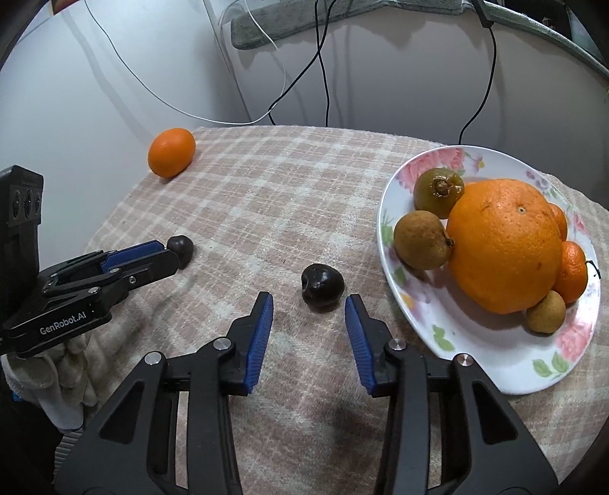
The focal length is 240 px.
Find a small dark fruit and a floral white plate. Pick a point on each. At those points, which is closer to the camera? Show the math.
Small dark fruit: pixel (322, 281), depth ≈ 12.5 cm
Floral white plate: pixel (461, 334), depth ≈ 8.7 cm
Comparison: 8.7 < 12.5
Closer: floral white plate
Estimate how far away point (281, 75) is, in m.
0.38
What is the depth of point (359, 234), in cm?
16.0
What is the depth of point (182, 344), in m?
0.13
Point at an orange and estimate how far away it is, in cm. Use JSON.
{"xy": [172, 148], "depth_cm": 25.0}
